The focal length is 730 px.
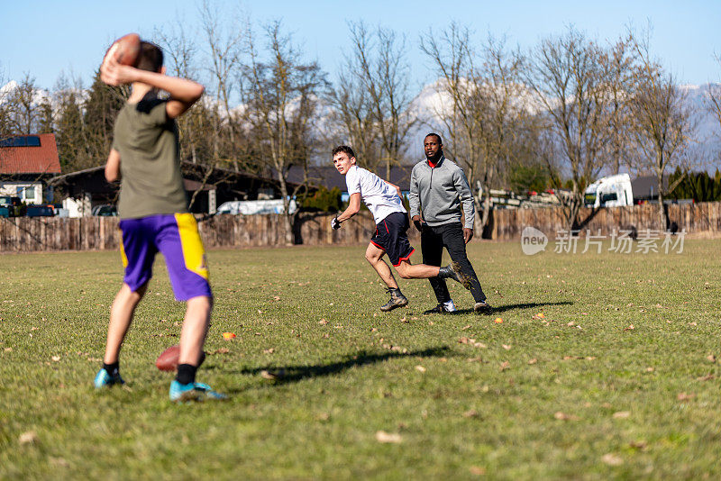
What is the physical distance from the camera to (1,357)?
21.1 ft

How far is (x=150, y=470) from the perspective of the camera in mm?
3066

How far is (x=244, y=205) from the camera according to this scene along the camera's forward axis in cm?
4381

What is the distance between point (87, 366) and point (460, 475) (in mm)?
3880

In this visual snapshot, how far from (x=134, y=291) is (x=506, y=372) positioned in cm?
265

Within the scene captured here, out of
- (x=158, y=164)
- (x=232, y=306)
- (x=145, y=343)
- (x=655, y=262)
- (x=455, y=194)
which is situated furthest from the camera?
(x=655, y=262)

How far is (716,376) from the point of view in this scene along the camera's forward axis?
5.08m

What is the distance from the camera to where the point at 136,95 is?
427 centimetres

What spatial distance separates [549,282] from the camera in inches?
551

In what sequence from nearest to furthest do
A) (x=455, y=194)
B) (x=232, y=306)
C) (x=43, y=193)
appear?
1. (x=455, y=194)
2. (x=232, y=306)
3. (x=43, y=193)

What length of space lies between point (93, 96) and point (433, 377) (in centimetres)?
6569

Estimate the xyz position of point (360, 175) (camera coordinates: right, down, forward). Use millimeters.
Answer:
(5, -786, 8727)

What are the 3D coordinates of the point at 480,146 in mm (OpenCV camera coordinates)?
(7078, -5541, 42656)

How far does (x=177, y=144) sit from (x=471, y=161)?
39787mm

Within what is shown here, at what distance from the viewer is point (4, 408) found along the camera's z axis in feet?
14.5

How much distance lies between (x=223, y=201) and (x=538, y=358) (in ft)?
142

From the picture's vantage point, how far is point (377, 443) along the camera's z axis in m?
3.39

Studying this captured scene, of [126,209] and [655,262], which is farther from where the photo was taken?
[655,262]

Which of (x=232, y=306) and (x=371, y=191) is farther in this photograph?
(x=232, y=306)

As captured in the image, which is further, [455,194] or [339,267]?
[339,267]

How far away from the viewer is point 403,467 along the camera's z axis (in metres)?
3.06

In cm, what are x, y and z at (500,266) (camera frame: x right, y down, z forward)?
(381, 70, 1973)

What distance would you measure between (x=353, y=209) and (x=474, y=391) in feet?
13.8
